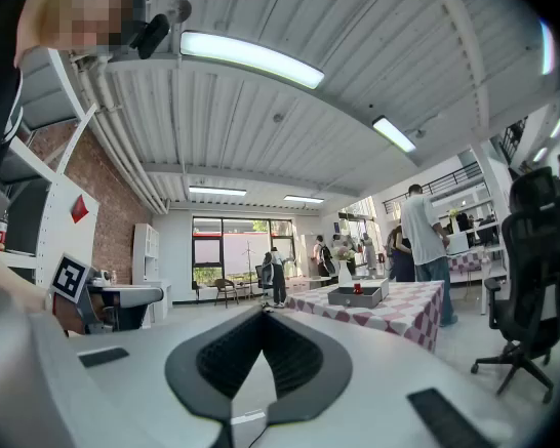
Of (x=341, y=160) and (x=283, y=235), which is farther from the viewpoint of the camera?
(x=283, y=235)

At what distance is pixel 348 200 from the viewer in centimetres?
507.3

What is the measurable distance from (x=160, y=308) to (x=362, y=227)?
23.700 feet

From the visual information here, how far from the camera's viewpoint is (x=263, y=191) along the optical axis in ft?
13.57

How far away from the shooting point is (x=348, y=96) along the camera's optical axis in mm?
1652

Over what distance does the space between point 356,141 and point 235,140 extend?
2.14m

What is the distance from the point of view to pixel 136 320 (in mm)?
188

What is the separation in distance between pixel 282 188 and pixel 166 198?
3.31 metres

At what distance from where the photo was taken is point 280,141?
2422mm

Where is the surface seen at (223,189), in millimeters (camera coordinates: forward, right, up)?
(3006, -1163, 728)

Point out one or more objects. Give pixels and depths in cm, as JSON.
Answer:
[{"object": "box", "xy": [358, 297], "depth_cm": 64.0}]

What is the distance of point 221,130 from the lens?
78.21 inches

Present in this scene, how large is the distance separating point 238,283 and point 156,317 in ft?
8.14

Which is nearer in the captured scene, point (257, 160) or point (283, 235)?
point (257, 160)

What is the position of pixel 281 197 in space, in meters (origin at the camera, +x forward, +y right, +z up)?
(4.723, 0.054, 0.821)

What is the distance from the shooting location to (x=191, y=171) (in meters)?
2.58

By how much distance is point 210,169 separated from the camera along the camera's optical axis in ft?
9.05

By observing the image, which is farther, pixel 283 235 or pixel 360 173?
pixel 283 235
